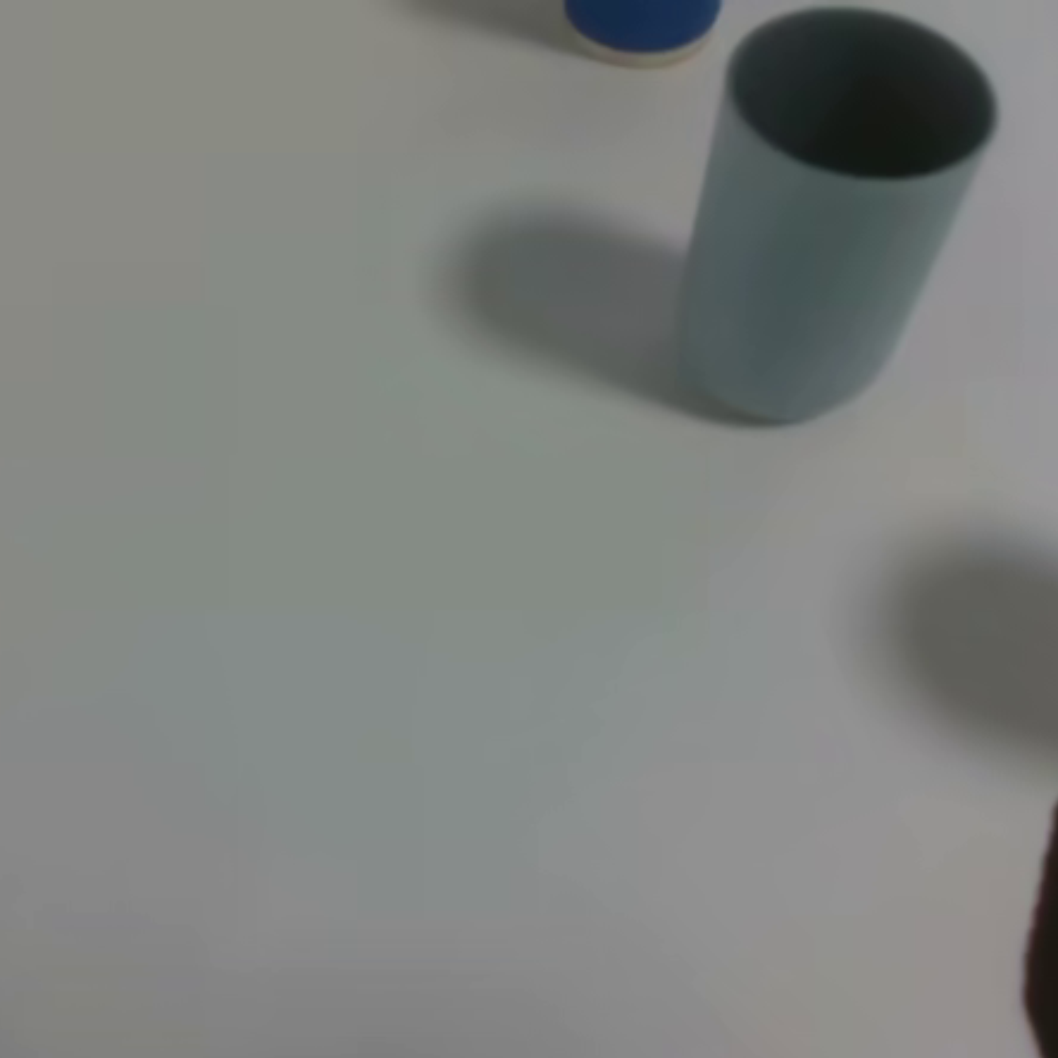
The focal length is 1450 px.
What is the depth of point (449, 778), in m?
0.378
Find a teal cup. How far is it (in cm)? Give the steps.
Location: (835, 213)
Edge pixels: (709, 164), (932, 266)
Apparent size = sqrt((932 - 709)^2 + (266 - 164)^2) = 245 px
Real size ≈ 6.7 cm
Distance = focal length * real size / apparent size = 1450 * 6.7 / 245 = 39.7 cm
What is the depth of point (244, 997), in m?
0.348
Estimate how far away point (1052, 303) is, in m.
0.467
